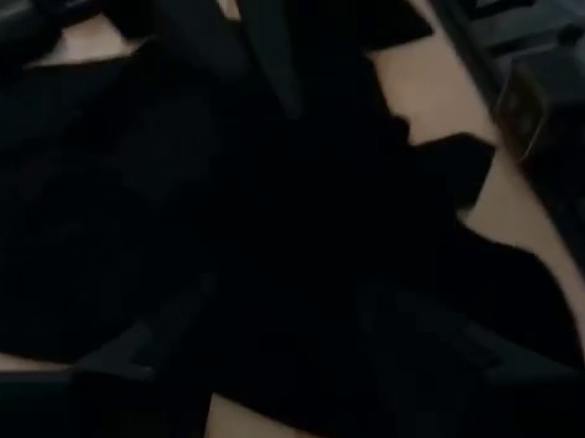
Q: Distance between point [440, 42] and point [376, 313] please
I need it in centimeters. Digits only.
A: 30.7
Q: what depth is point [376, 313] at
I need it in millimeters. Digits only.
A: 95
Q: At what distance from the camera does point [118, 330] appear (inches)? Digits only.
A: 9.6
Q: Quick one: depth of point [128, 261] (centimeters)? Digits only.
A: 27.2
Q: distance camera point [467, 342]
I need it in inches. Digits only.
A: 2.8
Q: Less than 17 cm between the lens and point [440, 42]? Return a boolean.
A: false
